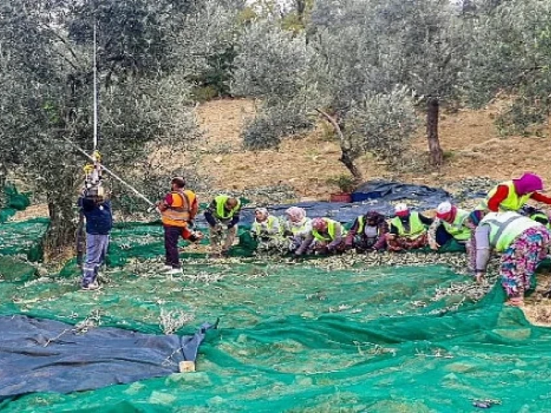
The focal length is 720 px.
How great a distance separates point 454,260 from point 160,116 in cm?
522

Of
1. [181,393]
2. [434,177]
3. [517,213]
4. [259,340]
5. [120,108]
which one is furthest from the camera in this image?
[434,177]

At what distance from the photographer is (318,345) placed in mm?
7238

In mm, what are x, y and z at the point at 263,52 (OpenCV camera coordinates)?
(-321, -3963, 18422)

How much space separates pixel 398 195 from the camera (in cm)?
1832

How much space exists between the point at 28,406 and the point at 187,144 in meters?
7.20

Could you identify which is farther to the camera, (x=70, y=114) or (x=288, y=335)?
(x=70, y=114)

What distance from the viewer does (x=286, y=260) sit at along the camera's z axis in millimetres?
12593

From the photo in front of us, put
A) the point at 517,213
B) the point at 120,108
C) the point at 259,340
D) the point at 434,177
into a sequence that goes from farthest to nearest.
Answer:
the point at 434,177 → the point at 120,108 → the point at 517,213 → the point at 259,340

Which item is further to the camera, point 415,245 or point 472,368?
point 415,245

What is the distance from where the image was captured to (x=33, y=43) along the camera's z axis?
1085 centimetres

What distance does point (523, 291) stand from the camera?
8624 millimetres

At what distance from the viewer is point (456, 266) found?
10.8 metres

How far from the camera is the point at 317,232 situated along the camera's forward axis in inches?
498

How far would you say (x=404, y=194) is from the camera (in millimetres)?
18314

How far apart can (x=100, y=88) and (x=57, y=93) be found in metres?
0.80

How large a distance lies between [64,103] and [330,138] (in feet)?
54.5

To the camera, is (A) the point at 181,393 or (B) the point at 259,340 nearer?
(A) the point at 181,393

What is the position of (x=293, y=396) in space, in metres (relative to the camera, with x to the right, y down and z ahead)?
(0.14, 1.41, 5.32)

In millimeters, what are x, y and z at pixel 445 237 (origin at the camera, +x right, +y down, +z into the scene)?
(2841, 514, 12107)

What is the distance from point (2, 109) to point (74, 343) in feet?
14.3

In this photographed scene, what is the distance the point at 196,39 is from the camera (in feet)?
40.0

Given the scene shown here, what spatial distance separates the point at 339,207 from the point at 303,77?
3.94m
